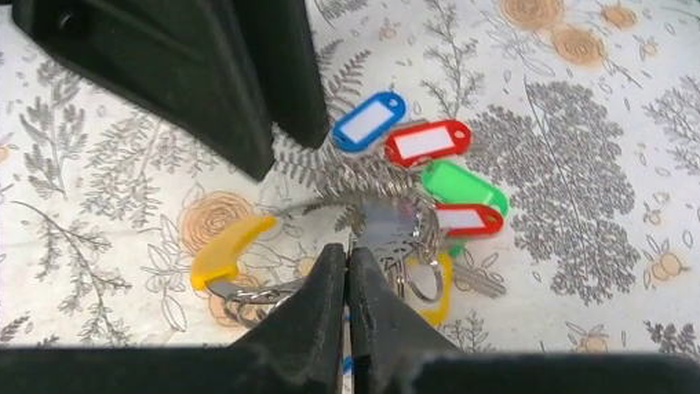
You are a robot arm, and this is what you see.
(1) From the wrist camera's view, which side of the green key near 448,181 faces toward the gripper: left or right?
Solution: left
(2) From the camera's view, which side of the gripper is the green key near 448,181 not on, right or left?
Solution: left
